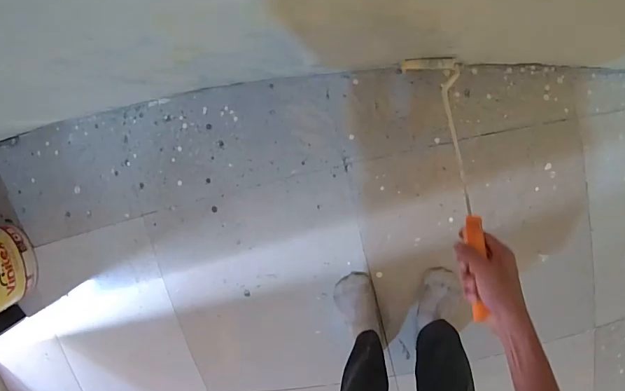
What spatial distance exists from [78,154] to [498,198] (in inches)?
48.85

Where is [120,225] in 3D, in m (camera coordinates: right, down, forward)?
(-0.585, 0.081, 1.213)

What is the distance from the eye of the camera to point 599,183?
94.6cm

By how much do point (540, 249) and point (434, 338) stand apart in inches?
14.52

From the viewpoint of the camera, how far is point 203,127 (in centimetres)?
110.6

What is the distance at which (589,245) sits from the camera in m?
0.973

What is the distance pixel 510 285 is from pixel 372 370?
54.1 centimetres

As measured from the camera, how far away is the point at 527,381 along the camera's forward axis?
404 millimetres

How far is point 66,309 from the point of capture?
4.341 feet

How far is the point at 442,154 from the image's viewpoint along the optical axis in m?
0.994

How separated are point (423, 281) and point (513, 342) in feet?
2.039

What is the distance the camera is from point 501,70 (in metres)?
0.938

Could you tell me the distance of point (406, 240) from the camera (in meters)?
1.045

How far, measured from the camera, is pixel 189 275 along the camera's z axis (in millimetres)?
1183

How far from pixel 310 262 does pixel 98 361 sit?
0.896 metres

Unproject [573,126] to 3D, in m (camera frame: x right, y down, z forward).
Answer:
(0.654, -0.185, 0.937)

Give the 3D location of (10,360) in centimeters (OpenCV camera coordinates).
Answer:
(-133.0, 66.5, 141.5)
